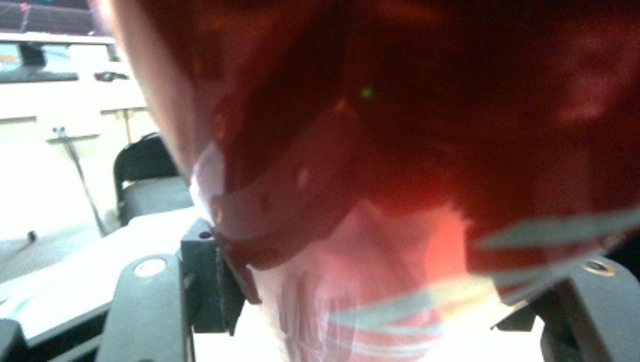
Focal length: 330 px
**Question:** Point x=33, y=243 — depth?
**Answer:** approx. 1129 mm

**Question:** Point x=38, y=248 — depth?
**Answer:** approx. 1113 mm

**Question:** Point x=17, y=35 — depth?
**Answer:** approx. 1337 mm

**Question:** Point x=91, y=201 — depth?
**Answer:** approx. 1220 mm

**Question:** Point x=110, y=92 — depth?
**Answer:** approx. 1158 mm

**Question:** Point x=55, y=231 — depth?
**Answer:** approx. 1172 mm

